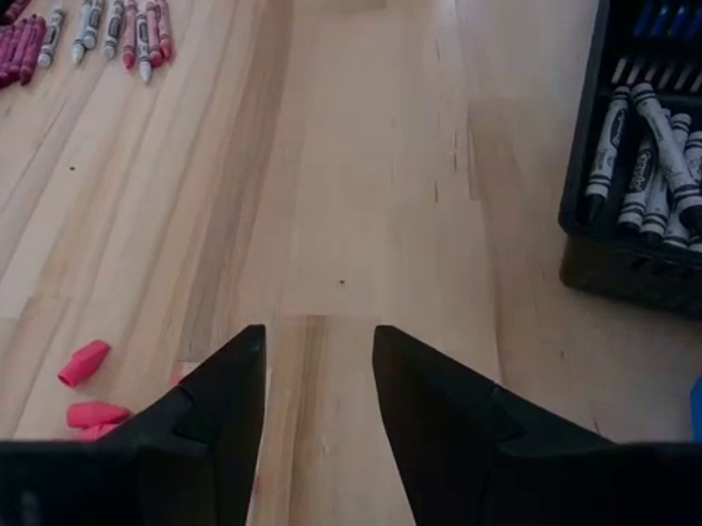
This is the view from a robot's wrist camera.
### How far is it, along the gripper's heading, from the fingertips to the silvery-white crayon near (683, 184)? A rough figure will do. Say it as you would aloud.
One hundred millimetres

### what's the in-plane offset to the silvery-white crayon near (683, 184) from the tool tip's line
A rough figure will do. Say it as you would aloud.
Right one hundred fifty-six millimetres and up twenty-one millimetres

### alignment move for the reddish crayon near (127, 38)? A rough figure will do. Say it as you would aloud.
Left one hundred thirty-five millimetres and up ninety-eight millimetres

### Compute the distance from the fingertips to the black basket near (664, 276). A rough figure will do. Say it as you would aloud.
One hundred thirty-two millimetres

